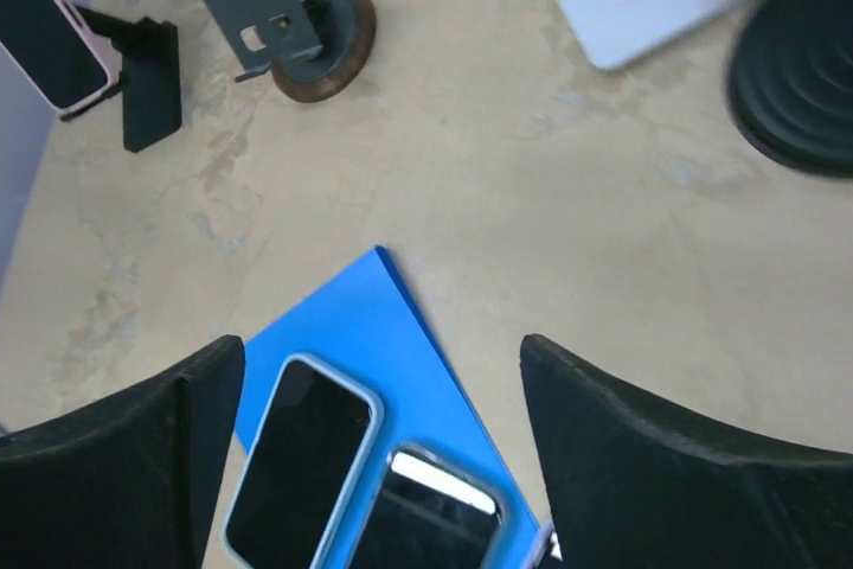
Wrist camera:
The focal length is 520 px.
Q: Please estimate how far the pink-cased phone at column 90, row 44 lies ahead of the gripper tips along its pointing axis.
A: ~0.305 metres.
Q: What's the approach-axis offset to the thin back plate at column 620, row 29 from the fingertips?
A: ~0.205 metres.
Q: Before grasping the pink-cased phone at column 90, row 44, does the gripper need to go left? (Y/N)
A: Y.
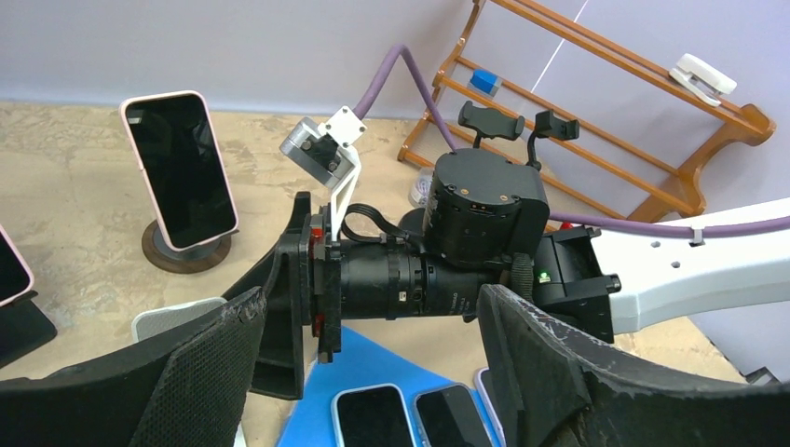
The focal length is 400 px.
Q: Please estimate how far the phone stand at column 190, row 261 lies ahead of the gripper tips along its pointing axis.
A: ~0.190 metres.
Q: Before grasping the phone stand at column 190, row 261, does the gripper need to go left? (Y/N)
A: Y.
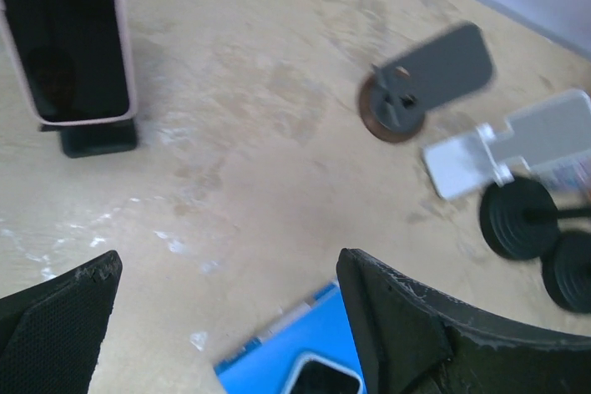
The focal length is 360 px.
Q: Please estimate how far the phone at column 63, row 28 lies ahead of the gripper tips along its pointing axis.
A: ~0.159 metres.
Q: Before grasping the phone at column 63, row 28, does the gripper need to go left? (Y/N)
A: Y.
